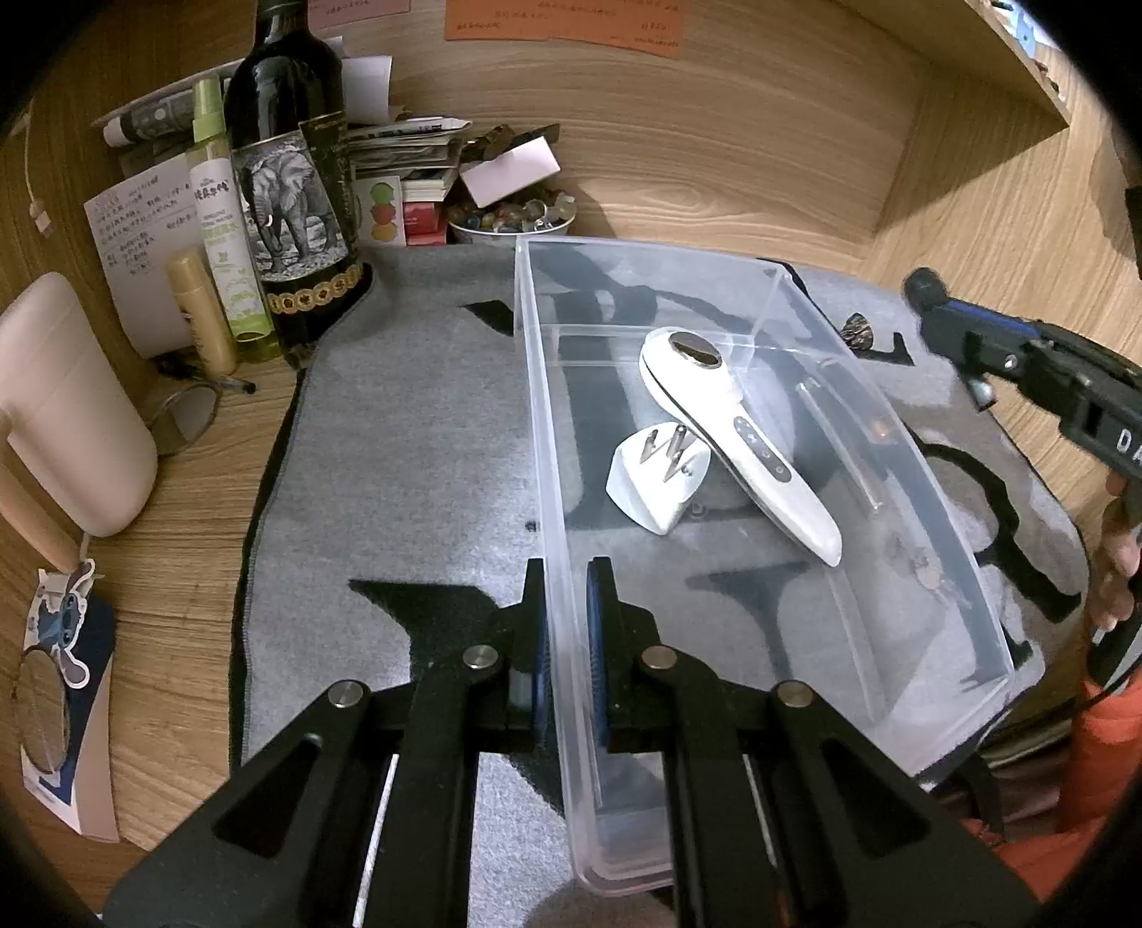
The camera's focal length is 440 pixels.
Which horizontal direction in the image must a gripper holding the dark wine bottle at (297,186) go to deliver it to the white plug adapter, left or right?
right
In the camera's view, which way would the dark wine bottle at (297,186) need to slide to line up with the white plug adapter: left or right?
right
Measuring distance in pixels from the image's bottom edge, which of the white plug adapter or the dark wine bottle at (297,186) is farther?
the dark wine bottle
